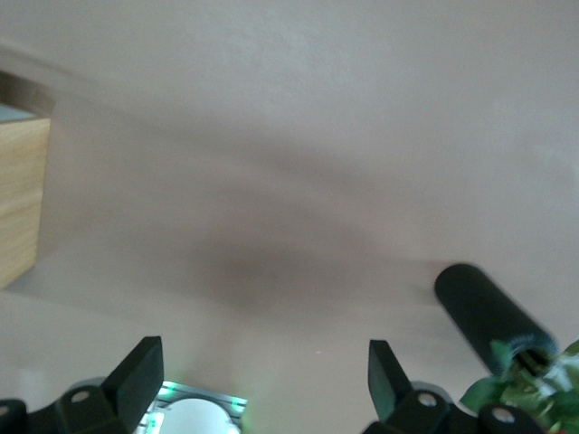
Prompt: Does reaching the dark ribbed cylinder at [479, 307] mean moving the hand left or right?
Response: right

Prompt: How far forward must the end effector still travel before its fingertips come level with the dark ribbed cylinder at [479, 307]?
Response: 32.7 centimeters

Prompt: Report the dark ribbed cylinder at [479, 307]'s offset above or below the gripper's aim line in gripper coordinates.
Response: down by 10.9 centimeters

